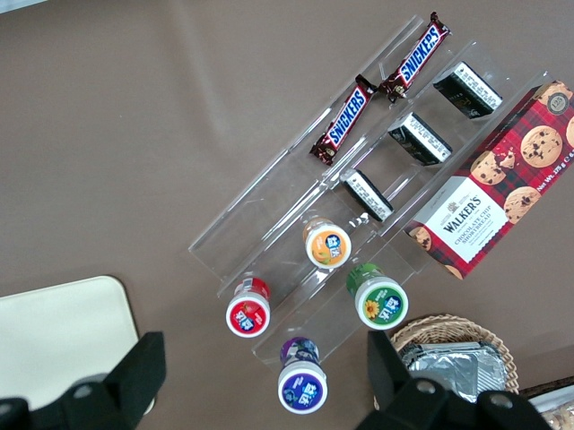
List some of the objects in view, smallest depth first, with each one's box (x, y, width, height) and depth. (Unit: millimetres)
white bottle green cap: [355, 276, 54, 54]; 387 mm
white bottle purple cap: [278, 337, 49, 78]; 416 mm
white bottle red cap: [226, 278, 45, 60]; 419 mm
chocolate candy bar: [388, 113, 64, 53]; 422 mm
chocolate candy bar: [433, 62, 69, 57]; 432 mm
chocolate candy bar: [342, 169, 52, 53]; 436 mm
chocolate candy bar: [379, 12, 71, 91]; 512 mm
chocolate candy bar: [310, 75, 68, 91]; 517 mm
round wicker basket: [391, 314, 127, 80]; 576 mm
clear plastic organizer tray: [190, 16, 361, 353]; 583 mm

